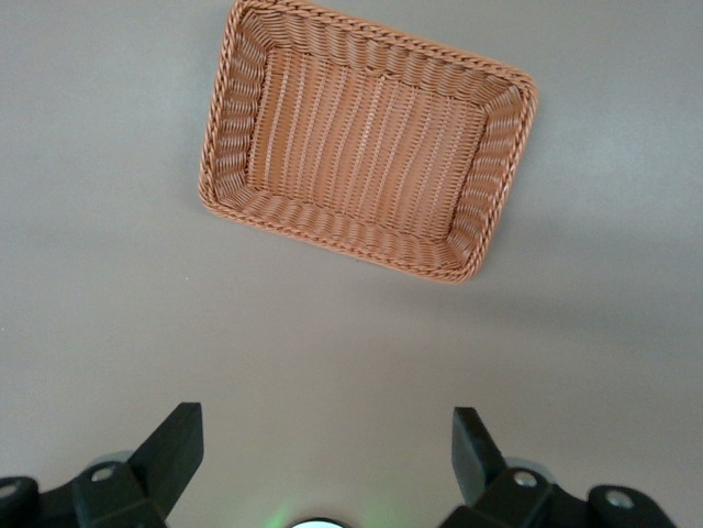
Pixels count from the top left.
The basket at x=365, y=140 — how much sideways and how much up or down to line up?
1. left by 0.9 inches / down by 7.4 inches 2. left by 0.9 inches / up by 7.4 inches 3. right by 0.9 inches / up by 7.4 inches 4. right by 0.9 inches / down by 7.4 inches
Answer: 3
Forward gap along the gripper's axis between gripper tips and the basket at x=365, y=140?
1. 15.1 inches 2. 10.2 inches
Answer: 1
